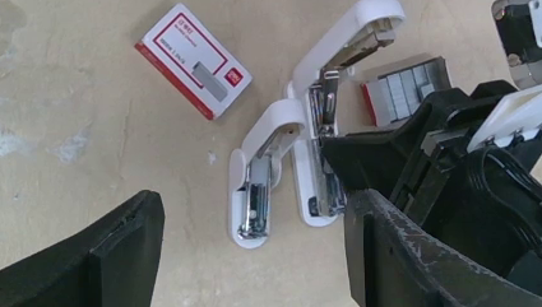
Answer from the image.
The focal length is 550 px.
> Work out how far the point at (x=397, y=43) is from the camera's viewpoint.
16.9 inches
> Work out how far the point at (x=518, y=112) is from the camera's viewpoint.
8.6 inches
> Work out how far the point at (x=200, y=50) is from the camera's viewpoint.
13.6 inches
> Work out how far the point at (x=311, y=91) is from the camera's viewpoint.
14.1 inches
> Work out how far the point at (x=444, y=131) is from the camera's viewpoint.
9.3 inches
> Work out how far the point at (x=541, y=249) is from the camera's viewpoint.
6.6 inches
